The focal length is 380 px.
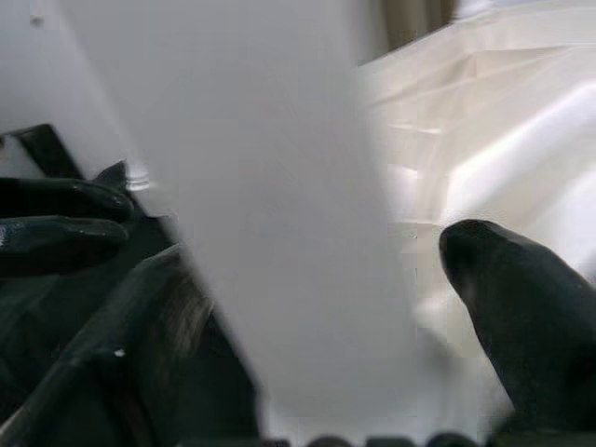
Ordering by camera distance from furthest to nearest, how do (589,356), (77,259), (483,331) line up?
(77,259) → (483,331) → (589,356)

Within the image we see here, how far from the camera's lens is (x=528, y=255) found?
2.89 inches

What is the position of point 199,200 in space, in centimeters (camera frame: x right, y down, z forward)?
(-1.8, -0.3, 7.0)

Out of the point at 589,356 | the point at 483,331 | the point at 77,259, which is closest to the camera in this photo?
the point at 589,356

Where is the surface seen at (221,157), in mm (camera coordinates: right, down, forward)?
(-14, -11, 66)

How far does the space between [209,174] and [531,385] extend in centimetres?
6.8

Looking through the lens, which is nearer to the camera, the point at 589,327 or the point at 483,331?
the point at 589,327

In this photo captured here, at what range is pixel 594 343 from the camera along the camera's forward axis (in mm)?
56

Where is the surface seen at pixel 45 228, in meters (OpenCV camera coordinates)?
(-0.097, 0.004, 0.143)

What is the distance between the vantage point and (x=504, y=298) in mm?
74

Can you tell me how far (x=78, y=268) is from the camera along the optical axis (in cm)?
15.1

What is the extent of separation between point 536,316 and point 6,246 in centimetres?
16.4

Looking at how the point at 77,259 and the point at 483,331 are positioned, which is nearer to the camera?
the point at 483,331

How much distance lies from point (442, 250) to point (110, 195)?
17.4 cm

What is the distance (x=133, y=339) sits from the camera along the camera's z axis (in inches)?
2.39

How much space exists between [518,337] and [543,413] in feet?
0.04

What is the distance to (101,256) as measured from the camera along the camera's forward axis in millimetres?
156

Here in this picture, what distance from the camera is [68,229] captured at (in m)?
0.14

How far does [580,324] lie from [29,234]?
168mm

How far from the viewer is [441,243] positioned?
0.342 feet

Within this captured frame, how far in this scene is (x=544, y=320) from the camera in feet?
0.21

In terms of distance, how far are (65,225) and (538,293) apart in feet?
0.51

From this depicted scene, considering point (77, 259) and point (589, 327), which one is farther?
point (77, 259)
